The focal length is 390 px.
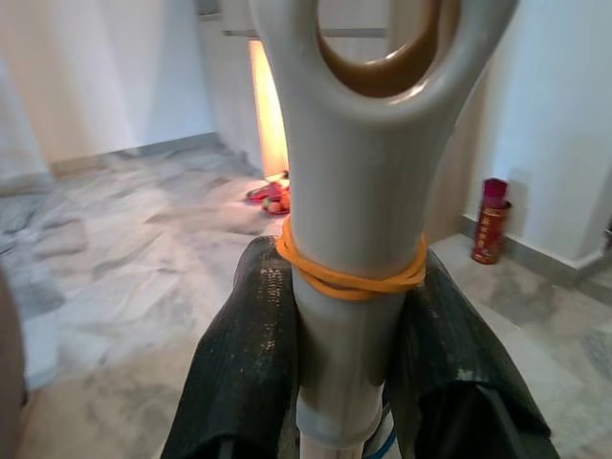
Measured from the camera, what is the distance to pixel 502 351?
0.202 feet

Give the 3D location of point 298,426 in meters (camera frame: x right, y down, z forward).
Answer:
(-0.002, 0.047, 0.093)

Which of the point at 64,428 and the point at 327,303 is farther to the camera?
the point at 64,428

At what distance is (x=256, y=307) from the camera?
0.065 metres

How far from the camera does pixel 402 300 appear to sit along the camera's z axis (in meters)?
0.067

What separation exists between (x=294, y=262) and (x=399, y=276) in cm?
1.7

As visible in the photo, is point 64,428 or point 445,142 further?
point 64,428

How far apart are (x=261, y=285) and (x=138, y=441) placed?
1.051 metres

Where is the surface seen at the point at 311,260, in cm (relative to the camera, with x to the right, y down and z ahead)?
(0.0, 0.5, 6.1)

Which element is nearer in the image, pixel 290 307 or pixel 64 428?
pixel 290 307

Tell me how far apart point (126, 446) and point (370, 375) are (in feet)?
3.446

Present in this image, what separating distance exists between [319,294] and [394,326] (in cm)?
1.7

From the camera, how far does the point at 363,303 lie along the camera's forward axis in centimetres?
6.2

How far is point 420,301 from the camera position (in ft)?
0.220

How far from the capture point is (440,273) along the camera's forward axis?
76 mm

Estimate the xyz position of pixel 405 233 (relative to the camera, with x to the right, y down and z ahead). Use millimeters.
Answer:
(15, 1, 59)

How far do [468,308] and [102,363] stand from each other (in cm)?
126.1

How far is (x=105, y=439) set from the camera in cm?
91.9

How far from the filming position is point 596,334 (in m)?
1.110

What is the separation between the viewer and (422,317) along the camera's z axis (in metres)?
0.064
